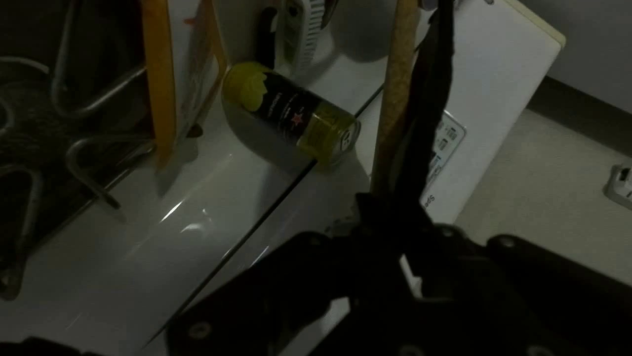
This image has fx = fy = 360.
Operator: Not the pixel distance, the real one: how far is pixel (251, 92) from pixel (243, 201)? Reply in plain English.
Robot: Approximately 11.8 cm.
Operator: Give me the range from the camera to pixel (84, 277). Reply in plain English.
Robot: Somewhere near 33.8 cm.
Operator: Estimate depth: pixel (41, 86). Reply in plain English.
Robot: Maybe 20.9 cm.
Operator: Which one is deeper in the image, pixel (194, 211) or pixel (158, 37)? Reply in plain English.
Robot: I'd go with pixel (194, 211).
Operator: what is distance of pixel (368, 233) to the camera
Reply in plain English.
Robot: I'd estimate 12.5 cm.
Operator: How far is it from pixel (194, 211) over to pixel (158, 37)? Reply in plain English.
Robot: About 23.7 cm, straight-line.
